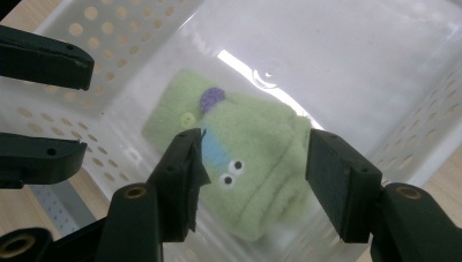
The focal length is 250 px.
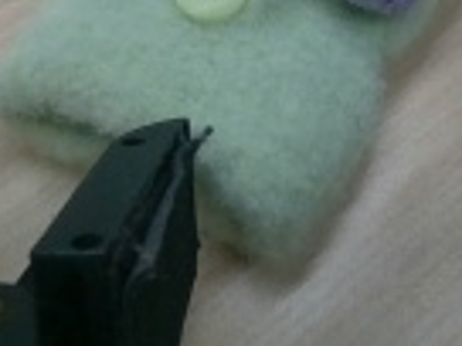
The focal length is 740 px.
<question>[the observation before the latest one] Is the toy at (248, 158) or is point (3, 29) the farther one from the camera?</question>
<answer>the toy at (248, 158)</answer>
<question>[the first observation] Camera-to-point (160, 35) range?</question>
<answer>223 mm</answer>
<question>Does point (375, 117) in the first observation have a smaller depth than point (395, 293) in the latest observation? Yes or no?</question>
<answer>no</answer>
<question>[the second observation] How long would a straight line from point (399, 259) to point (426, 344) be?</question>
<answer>13 mm</answer>
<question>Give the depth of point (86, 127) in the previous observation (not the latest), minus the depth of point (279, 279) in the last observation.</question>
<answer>95 mm</answer>
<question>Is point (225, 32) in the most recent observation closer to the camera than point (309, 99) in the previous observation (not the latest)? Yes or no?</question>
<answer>yes</answer>
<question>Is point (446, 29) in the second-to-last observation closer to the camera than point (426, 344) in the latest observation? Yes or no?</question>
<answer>no</answer>
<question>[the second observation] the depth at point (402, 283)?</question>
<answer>112 mm</answer>
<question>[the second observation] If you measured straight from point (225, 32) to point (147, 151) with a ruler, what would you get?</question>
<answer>38 mm</answer>
